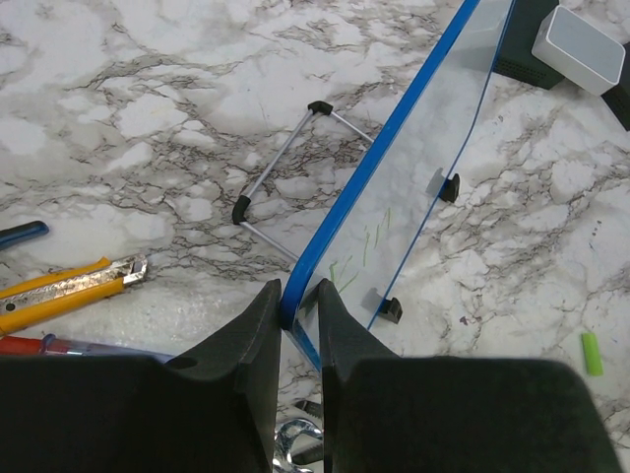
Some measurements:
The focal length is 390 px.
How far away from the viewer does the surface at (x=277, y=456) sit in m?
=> Estimated at 0.290 metres.
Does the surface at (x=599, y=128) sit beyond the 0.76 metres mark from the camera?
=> No.
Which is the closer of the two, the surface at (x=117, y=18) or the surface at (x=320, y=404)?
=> The surface at (x=320, y=404).
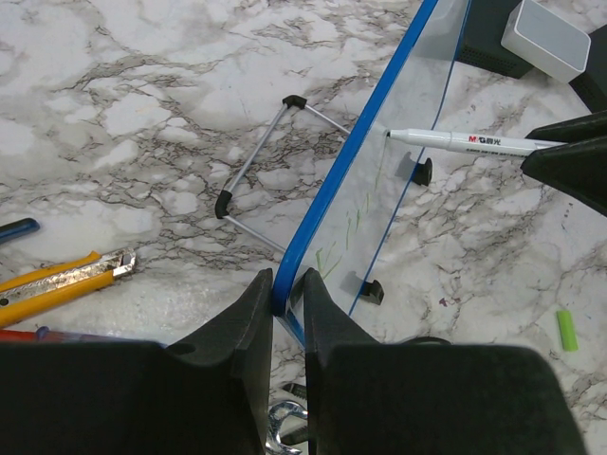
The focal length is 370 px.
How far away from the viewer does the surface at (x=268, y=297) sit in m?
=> Estimated at 0.119 metres.
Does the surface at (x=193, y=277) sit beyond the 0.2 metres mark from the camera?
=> Yes.
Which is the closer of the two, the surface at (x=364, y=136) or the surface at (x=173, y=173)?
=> The surface at (x=364, y=136).
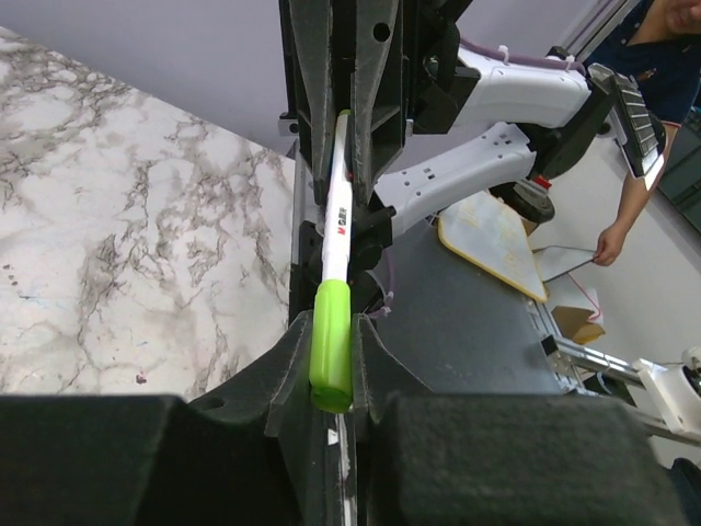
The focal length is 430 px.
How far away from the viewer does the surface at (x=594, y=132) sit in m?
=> Estimated at 0.488 metres.
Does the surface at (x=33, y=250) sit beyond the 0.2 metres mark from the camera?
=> Yes.
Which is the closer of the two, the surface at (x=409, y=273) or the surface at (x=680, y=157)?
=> The surface at (x=409, y=273).
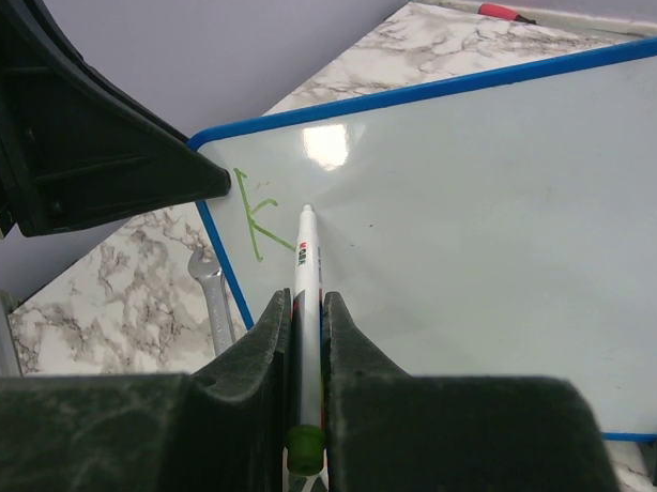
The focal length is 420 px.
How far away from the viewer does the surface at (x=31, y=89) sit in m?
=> Estimated at 0.155 metres.
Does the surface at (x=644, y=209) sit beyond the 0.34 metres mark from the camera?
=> No.
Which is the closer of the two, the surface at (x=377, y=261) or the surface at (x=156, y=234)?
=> The surface at (x=377, y=261).
